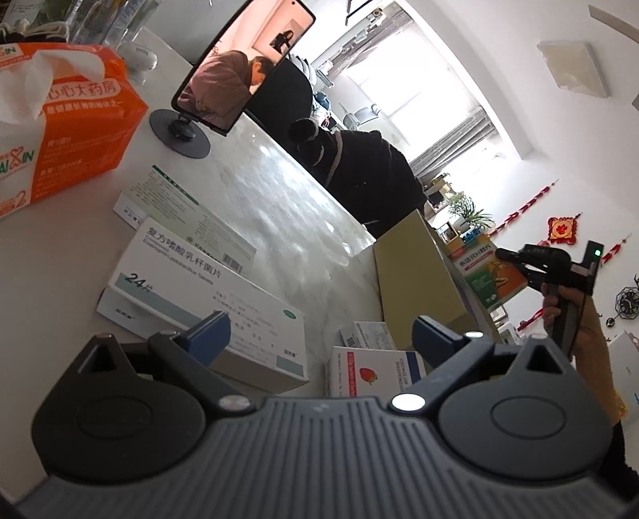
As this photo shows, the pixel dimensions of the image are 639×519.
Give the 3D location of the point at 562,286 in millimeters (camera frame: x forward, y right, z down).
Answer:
(327, 353, 56)

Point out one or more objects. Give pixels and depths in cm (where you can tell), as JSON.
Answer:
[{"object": "orange tissue pack", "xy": [64, 120]}, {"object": "small white box", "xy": [368, 333], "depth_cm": 30.6}, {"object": "white marble table", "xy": [280, 216], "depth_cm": 36.3}, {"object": "cardboard box", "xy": [415, 276], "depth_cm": 41.4}, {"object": "round stand", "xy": [179, 136], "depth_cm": 28.5}, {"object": "large white medicine box", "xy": [192, 296], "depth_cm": 15.3}]

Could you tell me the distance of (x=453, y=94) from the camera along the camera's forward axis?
3957 millimetres

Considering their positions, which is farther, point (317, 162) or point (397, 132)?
point (397, 132)

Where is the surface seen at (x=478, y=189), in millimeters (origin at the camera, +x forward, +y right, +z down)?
(3850, 2277, -856)

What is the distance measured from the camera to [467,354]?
0.078 m

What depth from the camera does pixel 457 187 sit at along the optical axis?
167.25 inches

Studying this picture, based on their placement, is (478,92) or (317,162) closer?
(317,162)

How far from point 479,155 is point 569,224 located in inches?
89.96

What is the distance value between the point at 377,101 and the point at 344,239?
4.403 metres

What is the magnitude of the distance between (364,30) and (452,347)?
4315 mm

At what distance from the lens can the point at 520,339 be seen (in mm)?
1853

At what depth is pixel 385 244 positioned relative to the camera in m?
0.545

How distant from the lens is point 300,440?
0.156ft

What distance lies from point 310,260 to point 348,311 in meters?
0.077

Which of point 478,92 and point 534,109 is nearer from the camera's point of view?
point 534,109

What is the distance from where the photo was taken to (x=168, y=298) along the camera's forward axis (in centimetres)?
13.9

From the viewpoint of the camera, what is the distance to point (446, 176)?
15.087 feet
